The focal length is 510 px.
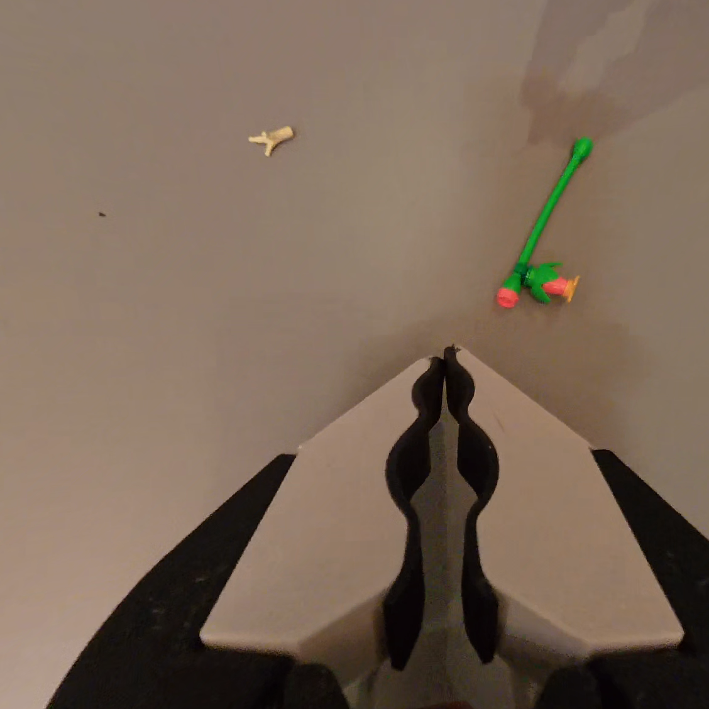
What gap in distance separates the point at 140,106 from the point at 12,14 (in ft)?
0.130

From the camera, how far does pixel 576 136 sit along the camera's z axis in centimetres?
18.9

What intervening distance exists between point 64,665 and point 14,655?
0.038 ft

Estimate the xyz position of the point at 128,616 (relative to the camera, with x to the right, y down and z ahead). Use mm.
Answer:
(-29, 36, 70)

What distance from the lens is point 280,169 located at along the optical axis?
17.6 centimetres

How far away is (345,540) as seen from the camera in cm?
7.7

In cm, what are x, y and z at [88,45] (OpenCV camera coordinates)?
(-7.3, -8.7, 17.8)

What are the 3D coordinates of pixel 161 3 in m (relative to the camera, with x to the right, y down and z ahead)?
(-0.054, -0.105, 0.184)

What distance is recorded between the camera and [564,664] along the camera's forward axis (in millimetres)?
57

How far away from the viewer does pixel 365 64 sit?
187mm

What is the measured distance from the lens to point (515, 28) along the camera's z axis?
0.644ft

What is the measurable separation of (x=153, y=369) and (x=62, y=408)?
0.024m

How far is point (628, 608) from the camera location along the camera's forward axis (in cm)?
5.9

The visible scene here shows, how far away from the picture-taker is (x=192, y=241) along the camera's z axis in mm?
168

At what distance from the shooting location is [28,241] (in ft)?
0.538
